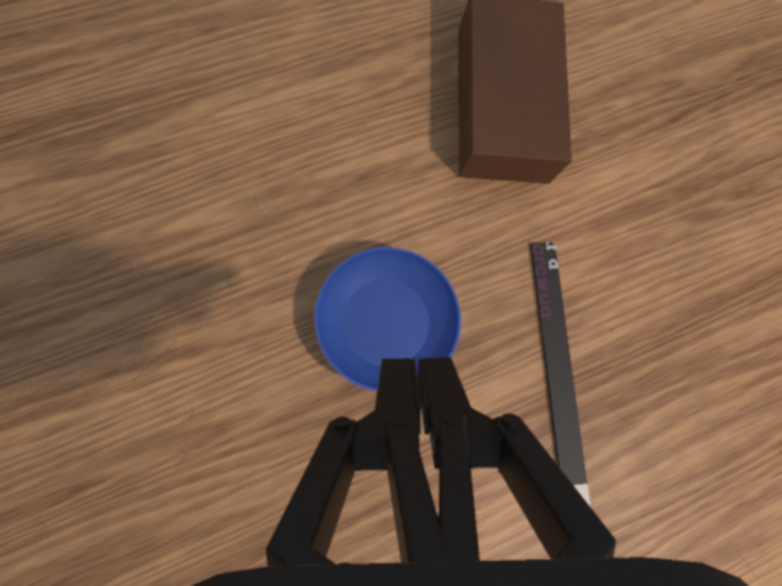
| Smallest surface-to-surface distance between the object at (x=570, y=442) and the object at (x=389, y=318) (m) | 0.06 |
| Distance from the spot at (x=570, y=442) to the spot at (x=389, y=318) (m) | 0.13 |
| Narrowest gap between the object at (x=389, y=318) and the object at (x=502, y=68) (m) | 0.07 |
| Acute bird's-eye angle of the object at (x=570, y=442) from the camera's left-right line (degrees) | 86 |
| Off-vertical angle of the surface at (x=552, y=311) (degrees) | 90 |
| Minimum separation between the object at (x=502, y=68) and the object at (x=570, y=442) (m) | 0.04 |
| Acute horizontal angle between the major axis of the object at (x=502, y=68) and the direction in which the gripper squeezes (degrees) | 87 |
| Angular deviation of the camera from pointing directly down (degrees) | 14 |
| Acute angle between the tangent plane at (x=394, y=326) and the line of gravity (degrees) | 90 |
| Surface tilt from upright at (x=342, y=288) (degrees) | 49 |
